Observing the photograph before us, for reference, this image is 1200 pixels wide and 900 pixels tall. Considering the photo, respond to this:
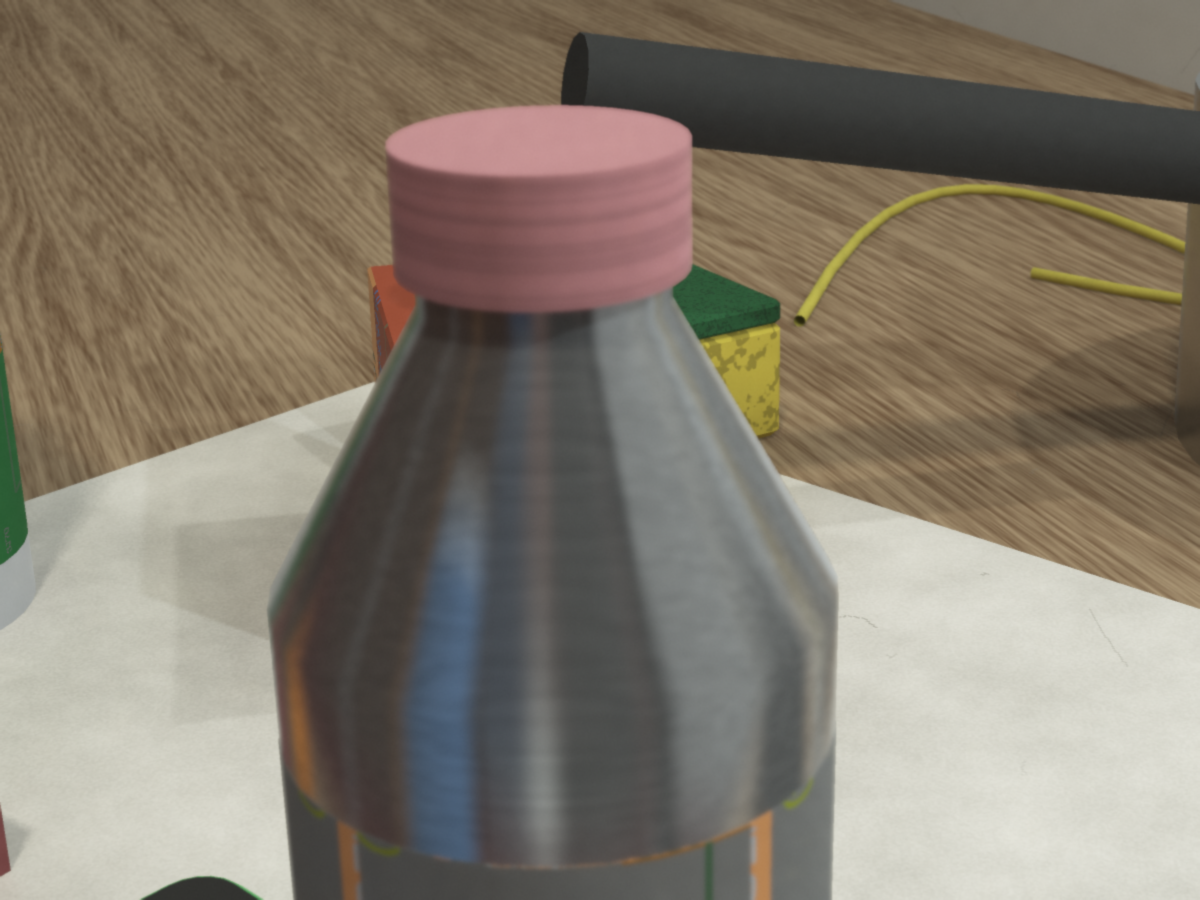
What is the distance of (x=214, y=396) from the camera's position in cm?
59.0

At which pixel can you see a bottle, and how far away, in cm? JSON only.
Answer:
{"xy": [553, 560], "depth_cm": 18.8}

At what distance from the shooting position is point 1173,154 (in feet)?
1.531

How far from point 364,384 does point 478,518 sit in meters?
0.413

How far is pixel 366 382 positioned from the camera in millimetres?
598

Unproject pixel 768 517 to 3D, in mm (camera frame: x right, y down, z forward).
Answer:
(17, 7, 201)

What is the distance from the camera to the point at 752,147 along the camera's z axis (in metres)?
0.444

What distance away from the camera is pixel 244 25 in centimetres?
117.8

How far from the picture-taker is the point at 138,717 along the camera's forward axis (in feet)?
1.352

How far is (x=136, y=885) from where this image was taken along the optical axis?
35.6cm

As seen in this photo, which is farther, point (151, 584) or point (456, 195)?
point (151, 584)

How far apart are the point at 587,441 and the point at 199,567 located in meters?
0.306

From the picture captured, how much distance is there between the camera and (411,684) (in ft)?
0.620

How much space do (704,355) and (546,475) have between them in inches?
0.98

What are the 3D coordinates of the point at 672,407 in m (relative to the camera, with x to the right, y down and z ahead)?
(0.007, -0.004, 0.194)

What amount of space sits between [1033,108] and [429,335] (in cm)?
29.4

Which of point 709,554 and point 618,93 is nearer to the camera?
point 709,554

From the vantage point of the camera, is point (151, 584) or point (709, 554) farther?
point (151, 584)
